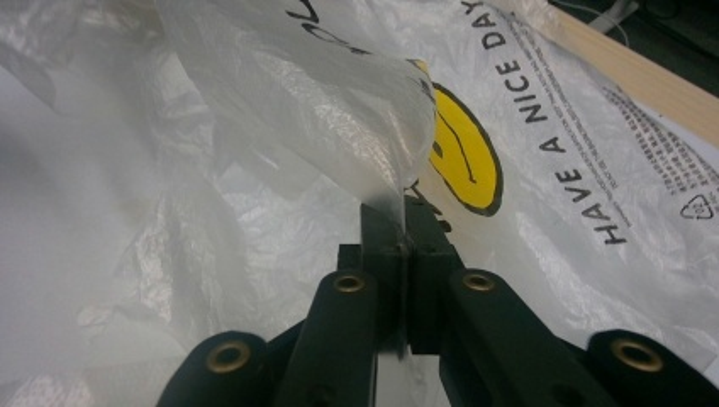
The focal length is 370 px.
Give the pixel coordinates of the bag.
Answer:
(255, 94)

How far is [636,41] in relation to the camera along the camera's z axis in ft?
4.343

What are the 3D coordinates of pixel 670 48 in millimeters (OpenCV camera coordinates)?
(1114, -553, 1310)

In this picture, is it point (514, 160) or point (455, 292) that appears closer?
point (455, 292)

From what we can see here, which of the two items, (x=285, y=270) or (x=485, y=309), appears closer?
(x=485, y=309)

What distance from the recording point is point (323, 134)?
0.147 meters

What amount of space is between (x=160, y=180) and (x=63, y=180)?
0.069 m

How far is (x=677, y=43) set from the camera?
1.323m

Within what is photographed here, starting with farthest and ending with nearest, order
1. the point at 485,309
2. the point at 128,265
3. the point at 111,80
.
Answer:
the point at 111,80 → the point at 128,265 → the point at 485,309

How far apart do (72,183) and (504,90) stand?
31.4cm

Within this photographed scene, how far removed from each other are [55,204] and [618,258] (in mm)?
381

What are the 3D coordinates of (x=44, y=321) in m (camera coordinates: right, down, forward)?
(-0.185, 0.070, 0.216)

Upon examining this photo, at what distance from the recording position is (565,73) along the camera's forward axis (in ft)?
0.836

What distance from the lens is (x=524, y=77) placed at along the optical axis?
0.841ft

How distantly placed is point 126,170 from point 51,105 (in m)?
0.096

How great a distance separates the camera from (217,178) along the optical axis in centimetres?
25.3

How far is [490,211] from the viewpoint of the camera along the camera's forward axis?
0.844 feet

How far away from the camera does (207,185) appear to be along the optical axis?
0.251 metres
